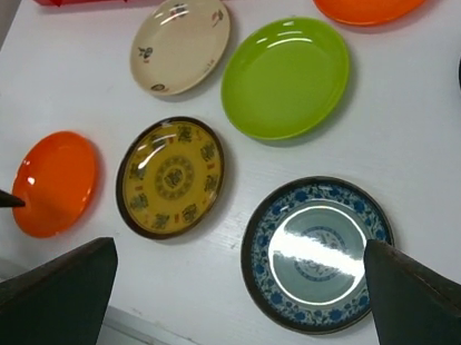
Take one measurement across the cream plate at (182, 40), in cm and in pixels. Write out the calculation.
Physical size ~ 15.1 cm
Opposite edges: (140, 86), (220, 1)
Size in pixels = sqrt((220 - 140)**2 + (86 - 1)**2) = 117 px
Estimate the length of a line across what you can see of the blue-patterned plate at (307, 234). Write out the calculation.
Physical size ~ 14.9 cm
Opposite edges: (287, 327), (340, 180)
Size in pixels = sqrt((340 - 287)**2 + (327 - 180)**2) = 156 px
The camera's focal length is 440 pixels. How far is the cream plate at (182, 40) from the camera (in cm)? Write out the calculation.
Distance from the camera = focal length * physical size / size in pixels = 440 * 15.1 / 117 = 56.8 cm
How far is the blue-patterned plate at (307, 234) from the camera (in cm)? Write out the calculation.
Distance from the camera = focal length * physical size / size in pixels = 440 * 14.9 / 156 = 42.0 cm
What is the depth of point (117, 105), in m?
0.596
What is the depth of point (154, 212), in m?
0.518
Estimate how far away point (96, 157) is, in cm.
58.2
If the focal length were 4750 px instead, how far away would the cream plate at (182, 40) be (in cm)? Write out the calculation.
Distance from the camera = focal length * physical size / size in pixels = 4750 * 15.1 / 117 = 613.0 cm
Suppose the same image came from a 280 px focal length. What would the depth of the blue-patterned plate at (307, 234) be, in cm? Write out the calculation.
Distance from the camera = focal length * physical size / size in pixels = 280 * 14.9 / 156 = 26.7 cm
